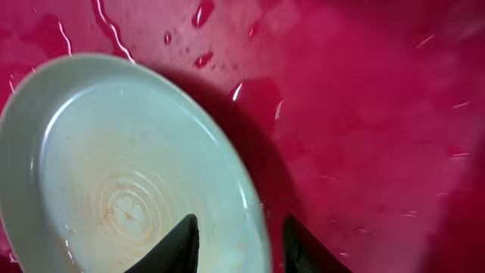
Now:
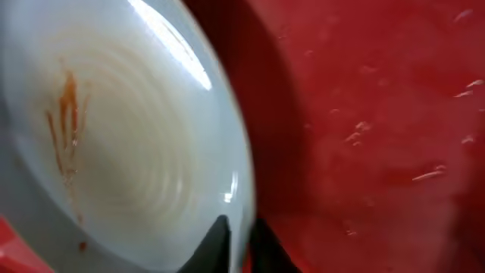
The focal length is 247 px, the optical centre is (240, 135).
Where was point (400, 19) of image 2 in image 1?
[417, 98]
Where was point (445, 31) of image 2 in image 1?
[446, 115]
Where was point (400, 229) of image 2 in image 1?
[383, 256]
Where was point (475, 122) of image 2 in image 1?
[454, 184]
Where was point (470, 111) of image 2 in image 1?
[451, 175]
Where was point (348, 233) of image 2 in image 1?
[341, 253]
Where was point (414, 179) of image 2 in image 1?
[402, 218]
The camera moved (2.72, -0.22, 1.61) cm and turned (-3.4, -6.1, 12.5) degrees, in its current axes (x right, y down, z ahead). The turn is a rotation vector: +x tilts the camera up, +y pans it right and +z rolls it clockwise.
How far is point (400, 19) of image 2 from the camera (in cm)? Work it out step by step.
Match in image 1: (417, 98)
Lens distortion: small
Without the rotation = (417, 98) rotated by (3.4, 6.1, -12.5) degrees = (448, 34)
Disparity in x = 448 − 400 = 48 px
Pixels from centre = 448 − 240 = 208 px
Depth = (focal length × move right − pixels from centre × move ahead) ÷ disparity = (247 × 2.72 − 208 × 1.61) ÷ 48 = (671.84 − 334.88) ÷ 48 = 336.96 ÷ 48 = 7.0 cm
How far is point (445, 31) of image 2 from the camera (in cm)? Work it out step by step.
Match in image 1: (446, 115)
Lens distortion: small
Without the rotation = (446, 115) rotated by (3.4, 6.1, -12.5) degrees = (486, 45)
Disparity in x = 486 − 445 = 41 px
Pixels from centre = 486 − 240 = 246 px
Depth = (focal length × move right − pixels from centre × move ahead) ÷ disparity = (247 × 2.72 − 246 × 1.61) ÷ 41 = (671.84 − 396.06) ÷ 41 = 275.78 ÷ 41 = 6.7 cm
